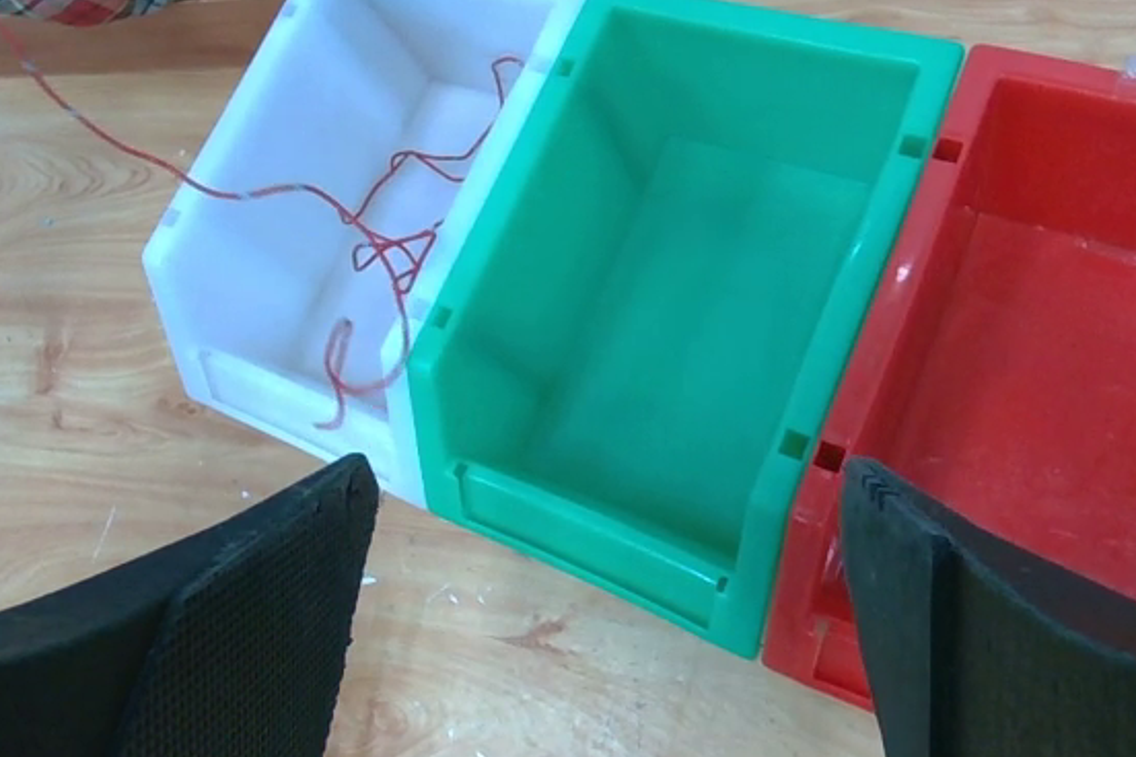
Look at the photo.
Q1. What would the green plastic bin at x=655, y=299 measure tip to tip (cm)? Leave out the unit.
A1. 18.2

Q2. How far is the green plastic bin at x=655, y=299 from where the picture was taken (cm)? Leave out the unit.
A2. 33.3

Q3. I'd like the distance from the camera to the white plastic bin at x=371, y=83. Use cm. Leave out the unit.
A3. 36.6

